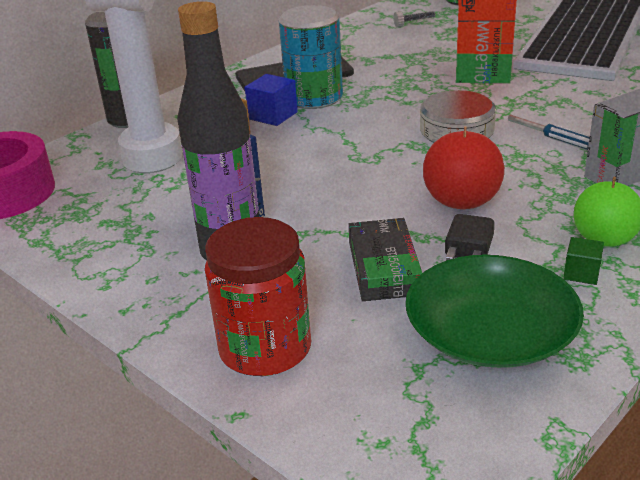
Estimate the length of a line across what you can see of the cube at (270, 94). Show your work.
Physical size ≈ 6.5 cm
Edges: (268, 74), (273, 125)
Apparent size = √((273 - 268)² + (125 - 74)²) = 51 px
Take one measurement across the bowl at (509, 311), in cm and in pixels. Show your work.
Physical size ≈ 13.5 cm
Edges: (406, 311), (582, 311)
Apparent size = 582 - 406 = 176 px
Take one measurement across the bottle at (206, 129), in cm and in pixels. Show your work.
Physical size ≈ 5.7 cm
Edges: (180, 134), (247, 122)
Apparent size = √((247 - 180)² + (134 - 122)²) = 68 px
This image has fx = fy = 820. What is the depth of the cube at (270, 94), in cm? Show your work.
Distance from the camera = focal length × physical size / apparent size = 820 × 6.5 / 51 = 104.5 cm
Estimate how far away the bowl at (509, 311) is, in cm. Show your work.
Distance from the camera = focal length × physical size / apparent size = 820 × 13.5 / 176 = 62.9 cm
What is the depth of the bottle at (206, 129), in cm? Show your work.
Distance from the camera = focal length × physical size / apparent size = 820 × 5.7 / 68 = 68.7 cm
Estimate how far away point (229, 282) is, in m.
0.582
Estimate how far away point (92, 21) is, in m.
0.940
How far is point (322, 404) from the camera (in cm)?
60.1
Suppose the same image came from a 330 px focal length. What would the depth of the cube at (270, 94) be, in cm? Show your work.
Distance from the camera = focal length × physical size / apparent size = 330 × 6.5 / 51 = 42.1 cm
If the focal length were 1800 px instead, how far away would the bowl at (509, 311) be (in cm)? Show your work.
Distance from the camera = focal length × physical size / apparent size = 1800 × 13.5 / 176 = 138.1 cm
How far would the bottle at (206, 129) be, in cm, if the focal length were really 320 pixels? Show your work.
Distance from the camera = focal length × physical size / apparent size = 320 × 5.7 / 68 = 26.8 cm
